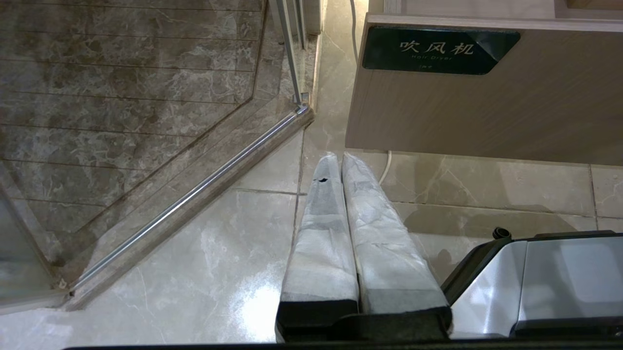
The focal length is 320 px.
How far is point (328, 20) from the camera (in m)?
0.742
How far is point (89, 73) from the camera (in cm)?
70.8
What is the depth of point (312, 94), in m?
0.658
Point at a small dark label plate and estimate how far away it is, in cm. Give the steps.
Pixel: (438, 50)
Edges: (364, 48), (506, 53)
Apparent size = sqrt((506 - 364)**2 + (53 - 48)**2) = 142 px
Actual size ~ 9.9 cm
Distance from the camera = focal length * actual size / apparent size = 320 * 9.9 / 142 = 22.3 cm
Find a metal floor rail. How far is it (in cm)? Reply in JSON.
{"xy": [205, 186], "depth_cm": 61.0}
